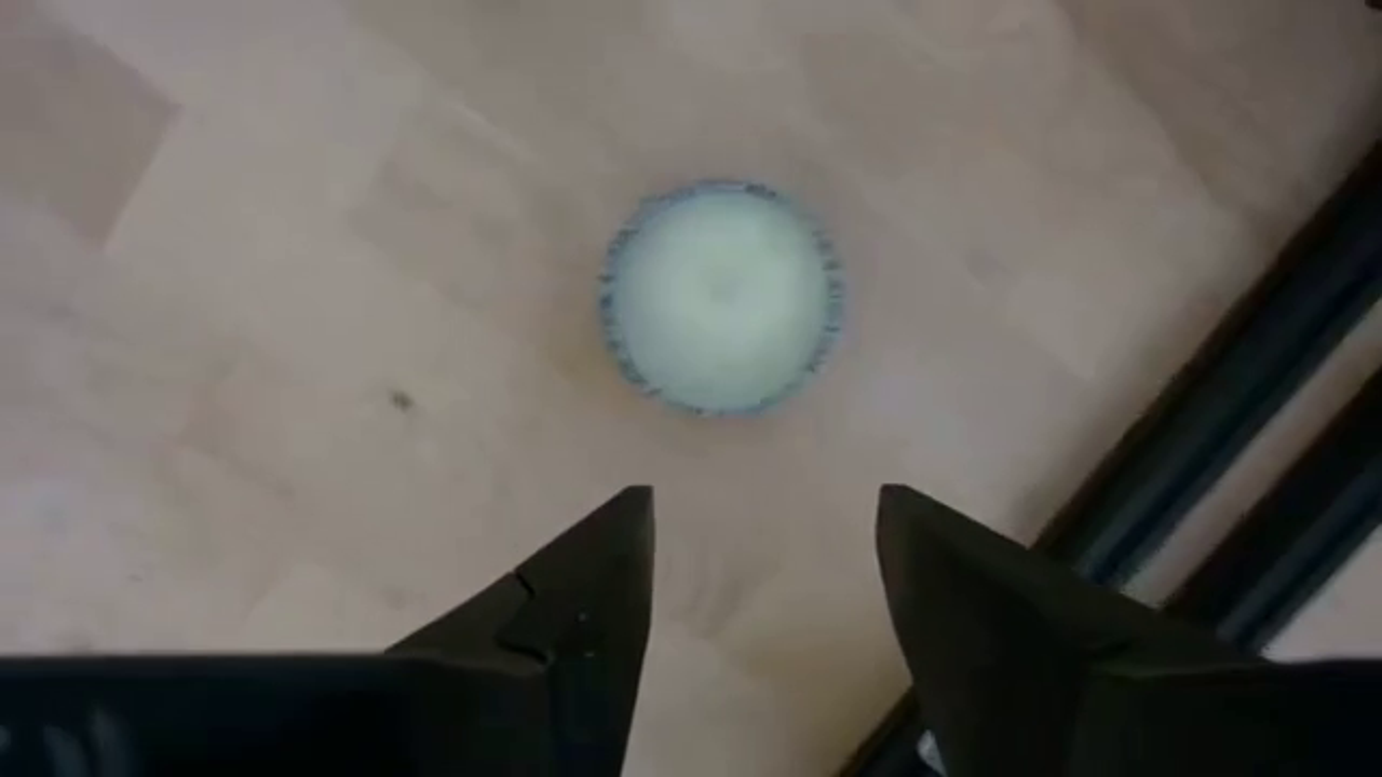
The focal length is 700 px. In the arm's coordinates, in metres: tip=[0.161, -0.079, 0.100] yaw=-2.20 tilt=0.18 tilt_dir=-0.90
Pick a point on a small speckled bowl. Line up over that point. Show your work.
Small speckled bowl: at (631, 370)
Going straight down, the gripper lands at: (722, 411)
Gap right in the picture: about -0.023 m
Gap up in the picture: about 0.010 m
Picture right, in the arm's axes = (cos(yaw), sin(yaw)) = (cos(-2.20), sin(-2.20)) = (-0.589, -0.808)
Picture up, in the arm's axes = (-sin(yaw), cos(yaw)) = (0.808, -0.589)
Move = gap right * picture right + gap up * picture up = -0.023 * (-0.589, -0.808) + 0.010 * (0.808, -0.589) = (0.022, 0.013) m
Goal = tip + move = (0.161, -0.079) + (0.022, 0.013) = (0.183, -0.066) m
Length of the move = sqrt(0.022^2 + 0.013^2) = 0.026 m
Lined up already (within 0.02 m)? 0.026 >= 0.02, so no
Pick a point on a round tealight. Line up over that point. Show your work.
Round tealight: at (722, 288)
Going straight down, the gripper lands at: (722, 411)
Gap right in the picture: about -0.001 m
Gap up in the picture: about 0.030 m
Picture right, in the arm's axes = (cos(yaw), sin(yaw)) = (cos(-2.20), sin(-2.20)) = (-0.589, -0.808)
Picture up, in the arm's axes = (-sin(yaw), cos(yaw)) = (0.808, -0.589)
Move = gap right * picture right + gap up * picture up = -0.001 * (-0.589, -0.808) + 0.030 * (0.808, -0.589) = (0.025, -0.017) m
Goal = tip + move = (0.161, -0.079) + (0.025, -0.017) = (0.186, -0.096) m
Length of the move = sqrt(0.025^2 + (-0.017)^2) = 0.030 m
Lined up already (within 0.02 m)? 0.030 >= 0.02, so no
